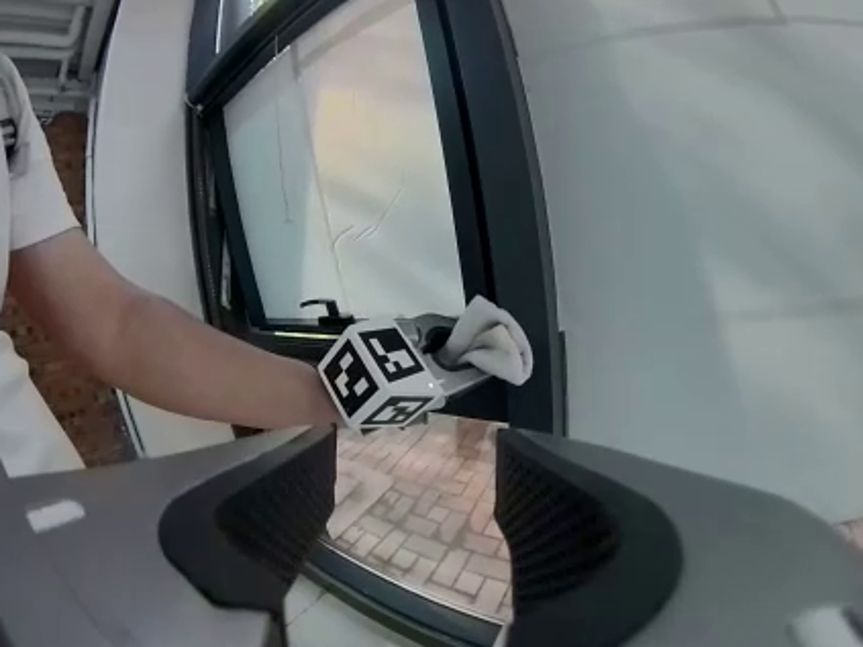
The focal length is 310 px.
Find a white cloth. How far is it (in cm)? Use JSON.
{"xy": [490, 341], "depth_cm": 32.3}
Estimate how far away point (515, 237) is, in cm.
34.3
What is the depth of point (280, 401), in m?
0.278
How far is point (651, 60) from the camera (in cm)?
28.1
